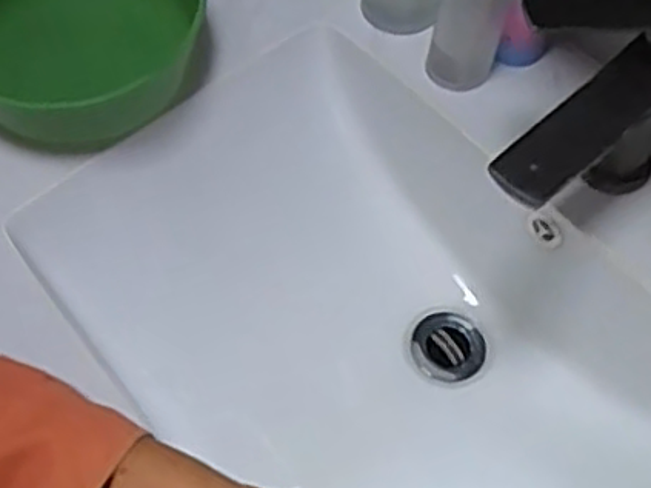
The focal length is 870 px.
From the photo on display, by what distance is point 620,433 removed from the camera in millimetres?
659

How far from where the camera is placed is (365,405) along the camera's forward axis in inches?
29.05

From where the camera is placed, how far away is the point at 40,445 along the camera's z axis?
335 mm

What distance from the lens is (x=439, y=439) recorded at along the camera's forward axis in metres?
0.723

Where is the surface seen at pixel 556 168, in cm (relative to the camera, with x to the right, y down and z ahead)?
(12.4, -4.1, 49.1)

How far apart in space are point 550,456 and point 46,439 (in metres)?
0.454

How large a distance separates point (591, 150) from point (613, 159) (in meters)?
0.136

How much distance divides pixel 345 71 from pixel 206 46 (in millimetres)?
115

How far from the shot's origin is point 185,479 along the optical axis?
1.105 feet

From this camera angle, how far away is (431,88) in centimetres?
69.1

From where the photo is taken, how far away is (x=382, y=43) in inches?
27.74

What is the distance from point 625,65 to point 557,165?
0.087m

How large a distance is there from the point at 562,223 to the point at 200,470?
381 millimetres

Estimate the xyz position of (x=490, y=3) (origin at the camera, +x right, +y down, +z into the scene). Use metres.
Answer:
(0.112, -0.166, 0.615)

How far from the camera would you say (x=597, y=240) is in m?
0.637

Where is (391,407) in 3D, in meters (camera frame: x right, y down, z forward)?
(0.052, 0.133, 0.732)

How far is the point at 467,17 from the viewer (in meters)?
0.626
